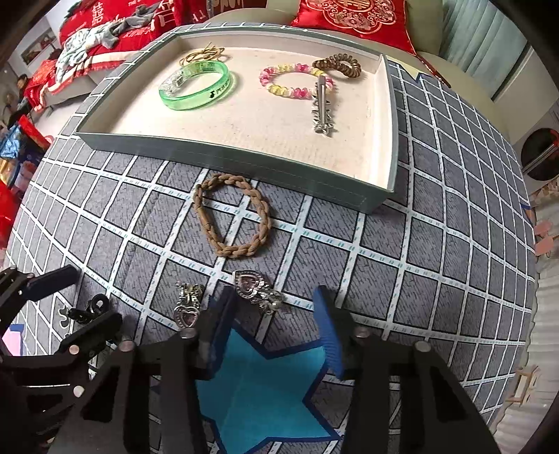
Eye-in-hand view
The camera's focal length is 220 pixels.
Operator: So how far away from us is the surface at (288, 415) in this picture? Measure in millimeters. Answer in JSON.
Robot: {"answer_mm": 98}
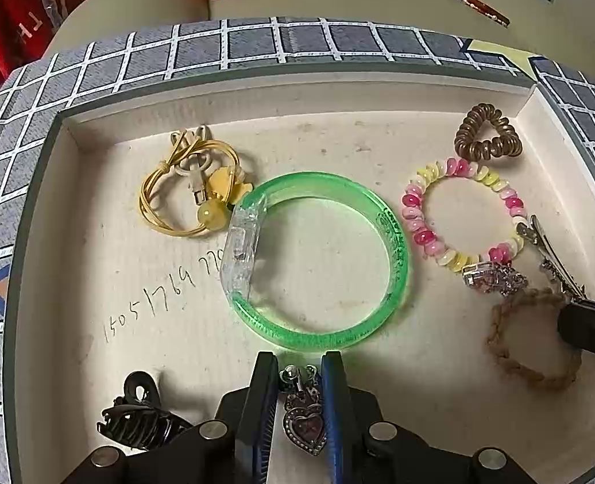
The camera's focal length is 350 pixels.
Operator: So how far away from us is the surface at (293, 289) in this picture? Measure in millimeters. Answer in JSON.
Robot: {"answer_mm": 142}
